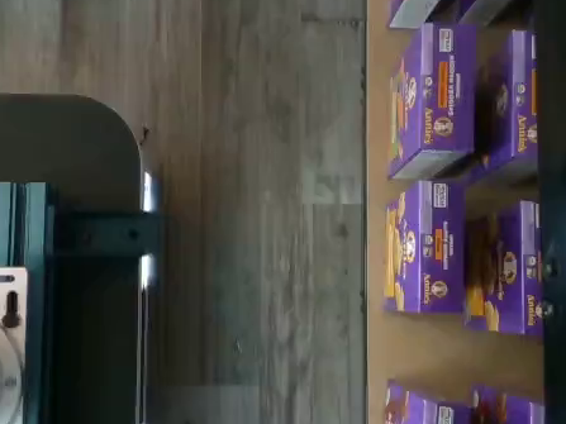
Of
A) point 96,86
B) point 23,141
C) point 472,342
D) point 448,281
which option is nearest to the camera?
point 23,141

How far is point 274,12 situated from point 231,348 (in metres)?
0.476

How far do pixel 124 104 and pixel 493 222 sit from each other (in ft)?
1.714

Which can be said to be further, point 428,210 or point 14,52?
point 14,52

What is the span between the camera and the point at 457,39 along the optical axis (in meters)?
0.813

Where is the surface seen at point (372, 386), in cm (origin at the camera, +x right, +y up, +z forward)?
(11.2, -21.8, 95.7)

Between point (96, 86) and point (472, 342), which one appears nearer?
point (472, 342)

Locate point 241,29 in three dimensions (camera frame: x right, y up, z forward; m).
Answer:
(-0.059, 0.258, 1.082)

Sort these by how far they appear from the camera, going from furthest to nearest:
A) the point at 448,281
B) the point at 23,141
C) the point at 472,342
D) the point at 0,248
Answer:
the point at 472,342 > the point at 448,281 > the point at 23,141 > the point at 0,248

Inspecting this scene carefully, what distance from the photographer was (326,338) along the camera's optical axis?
103.1 cm

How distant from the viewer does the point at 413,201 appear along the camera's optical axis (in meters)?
0.821

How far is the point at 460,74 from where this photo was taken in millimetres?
808

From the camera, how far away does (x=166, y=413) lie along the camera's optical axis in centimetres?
101.1

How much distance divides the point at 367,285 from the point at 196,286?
233mm

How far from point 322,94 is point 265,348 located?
1.186 feet

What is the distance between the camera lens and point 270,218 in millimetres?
1050

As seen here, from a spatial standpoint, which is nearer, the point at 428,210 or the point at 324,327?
the point at 428,210

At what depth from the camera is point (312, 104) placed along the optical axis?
42.19 inches

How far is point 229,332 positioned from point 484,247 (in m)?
0.356

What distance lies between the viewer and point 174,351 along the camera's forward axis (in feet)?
3.351

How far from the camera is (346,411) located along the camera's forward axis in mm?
1020

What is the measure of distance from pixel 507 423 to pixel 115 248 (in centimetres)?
44.8

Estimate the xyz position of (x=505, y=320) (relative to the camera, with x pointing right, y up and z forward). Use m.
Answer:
(0.237, -0.116, 0.820)
